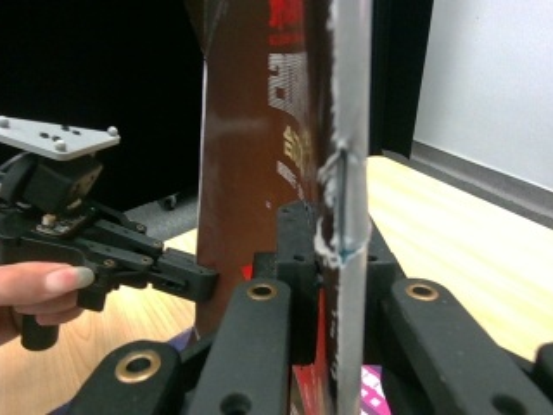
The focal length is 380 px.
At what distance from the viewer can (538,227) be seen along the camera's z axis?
419 mm

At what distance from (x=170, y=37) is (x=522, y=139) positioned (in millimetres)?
1324

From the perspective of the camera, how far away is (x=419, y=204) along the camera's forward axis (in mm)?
477

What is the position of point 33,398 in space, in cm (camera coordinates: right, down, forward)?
(-19.5, 15.3, 30.4)

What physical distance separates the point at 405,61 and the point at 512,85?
39.7 centimetres

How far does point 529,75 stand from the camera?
1282 mm

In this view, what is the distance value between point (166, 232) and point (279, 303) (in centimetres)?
156.6

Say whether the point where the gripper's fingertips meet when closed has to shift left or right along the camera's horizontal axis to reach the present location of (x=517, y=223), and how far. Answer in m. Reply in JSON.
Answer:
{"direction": "right", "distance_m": 0.270}

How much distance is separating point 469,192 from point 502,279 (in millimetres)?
1357

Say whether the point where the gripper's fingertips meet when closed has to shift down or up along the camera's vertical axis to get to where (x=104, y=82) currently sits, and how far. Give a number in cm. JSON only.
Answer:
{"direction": "up", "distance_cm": 40.4}

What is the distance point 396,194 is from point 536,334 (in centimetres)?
23.8

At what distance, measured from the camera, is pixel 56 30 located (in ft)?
3.458

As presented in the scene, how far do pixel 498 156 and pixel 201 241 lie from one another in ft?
5.187

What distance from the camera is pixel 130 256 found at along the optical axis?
237mm

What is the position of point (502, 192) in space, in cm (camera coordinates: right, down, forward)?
(94.3, -6.2, 153.9)

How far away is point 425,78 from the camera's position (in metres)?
1.641

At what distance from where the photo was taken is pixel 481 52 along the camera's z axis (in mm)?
1392

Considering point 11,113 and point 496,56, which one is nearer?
point 11,113

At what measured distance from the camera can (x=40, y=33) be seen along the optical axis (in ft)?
3.405

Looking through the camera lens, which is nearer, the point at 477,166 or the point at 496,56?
the point at 496,56

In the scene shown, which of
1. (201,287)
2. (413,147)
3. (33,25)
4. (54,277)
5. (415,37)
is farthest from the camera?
(413,147)

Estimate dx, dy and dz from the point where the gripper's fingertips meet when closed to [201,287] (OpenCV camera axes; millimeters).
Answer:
(-60, 46, 133)

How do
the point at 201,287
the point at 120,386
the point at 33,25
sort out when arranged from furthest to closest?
the point at 33,25
the point at 201,287
the point at 120,386

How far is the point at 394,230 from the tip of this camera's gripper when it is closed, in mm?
353

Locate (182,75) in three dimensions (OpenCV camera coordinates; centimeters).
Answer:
(-33.2, -46.7, 133.1)

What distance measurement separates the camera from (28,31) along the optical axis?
1021 mm

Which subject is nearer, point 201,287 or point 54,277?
point 54,277
